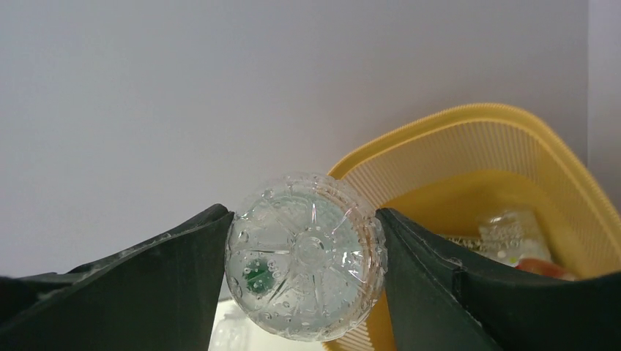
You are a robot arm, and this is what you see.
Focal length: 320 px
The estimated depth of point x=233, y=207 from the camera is 561mm.
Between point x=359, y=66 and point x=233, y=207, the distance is 337mm.
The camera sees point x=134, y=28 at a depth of 322mm.
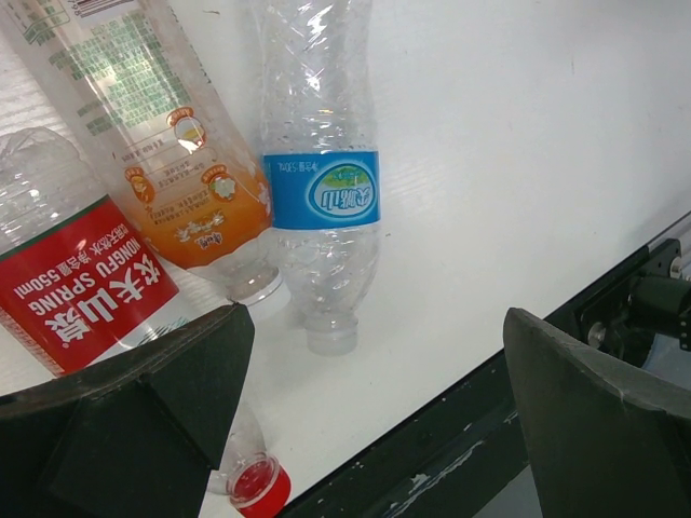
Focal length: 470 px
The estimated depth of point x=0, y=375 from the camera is 243mm.
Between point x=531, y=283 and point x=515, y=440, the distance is 157mm.
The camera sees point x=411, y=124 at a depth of 330mm.
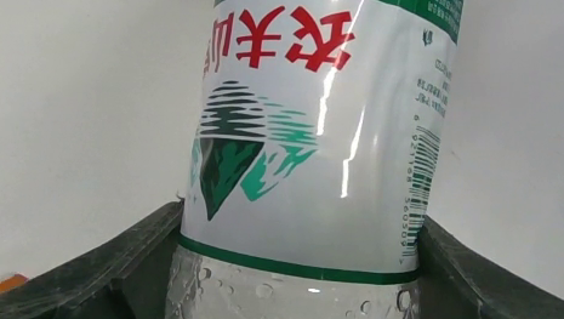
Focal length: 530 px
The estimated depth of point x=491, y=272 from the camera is 90mm.
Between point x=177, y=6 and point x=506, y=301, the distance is 425mm.
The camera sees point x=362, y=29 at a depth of 104mm.
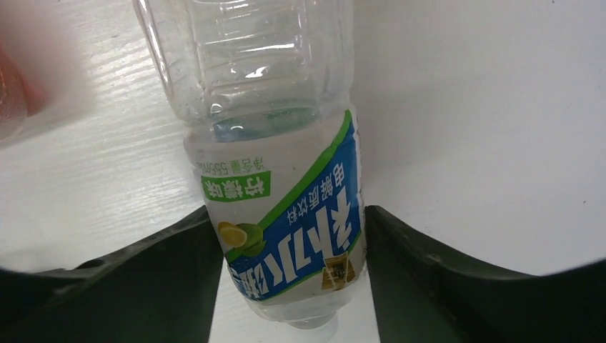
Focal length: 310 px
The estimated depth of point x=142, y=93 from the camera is 143mm.
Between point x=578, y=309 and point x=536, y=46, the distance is 184mm.
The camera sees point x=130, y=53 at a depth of 136mm.
